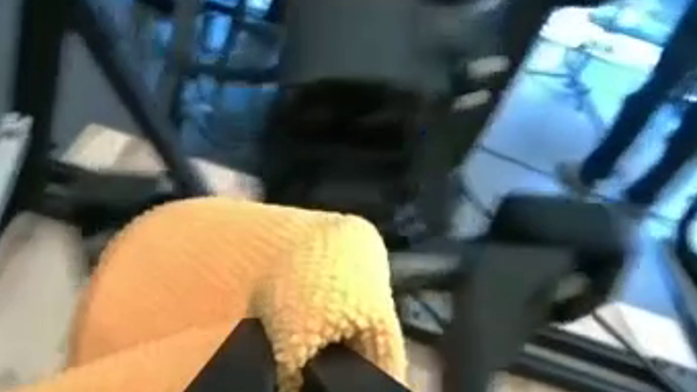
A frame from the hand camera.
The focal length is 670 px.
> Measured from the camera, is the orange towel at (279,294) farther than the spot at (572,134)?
Nope.
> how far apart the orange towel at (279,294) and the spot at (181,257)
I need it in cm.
Approx. 3.2 centimeters.
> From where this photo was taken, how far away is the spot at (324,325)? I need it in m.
Approx. 0.096 meters.
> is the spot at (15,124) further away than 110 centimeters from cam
Nope.
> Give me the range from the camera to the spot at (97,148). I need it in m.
Approx. 0.722 meters.
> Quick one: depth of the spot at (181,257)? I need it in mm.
Approx. 125 millimeters.
